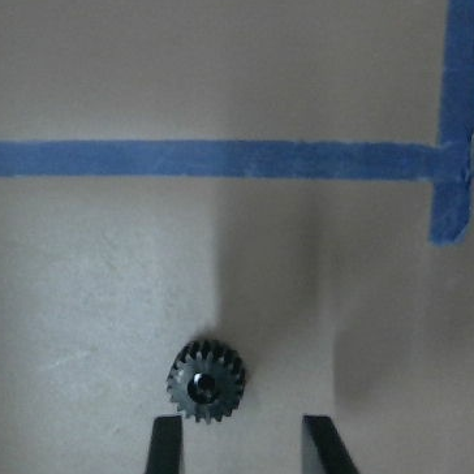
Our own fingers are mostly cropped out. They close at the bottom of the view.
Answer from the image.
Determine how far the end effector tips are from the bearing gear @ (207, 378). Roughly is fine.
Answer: My estimate: 2 cm.
